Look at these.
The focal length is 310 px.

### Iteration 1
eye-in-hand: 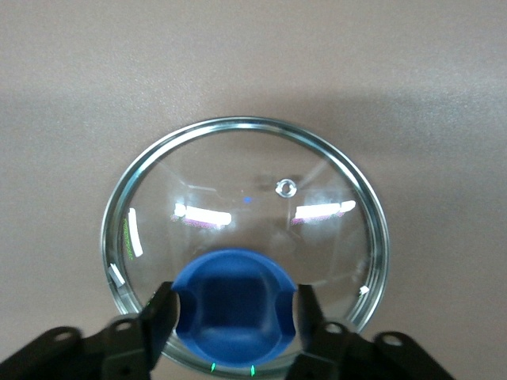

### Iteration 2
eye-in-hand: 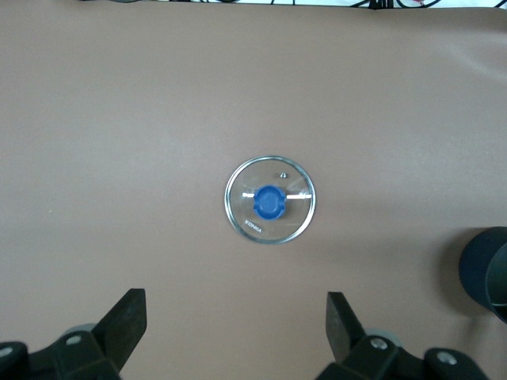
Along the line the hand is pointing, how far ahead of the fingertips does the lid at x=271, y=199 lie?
14.8 inches
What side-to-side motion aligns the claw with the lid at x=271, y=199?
1.4 inches to the right
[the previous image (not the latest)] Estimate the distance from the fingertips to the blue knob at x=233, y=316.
0.9 inches
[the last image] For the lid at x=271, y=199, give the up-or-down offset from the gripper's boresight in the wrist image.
0.8 inches up
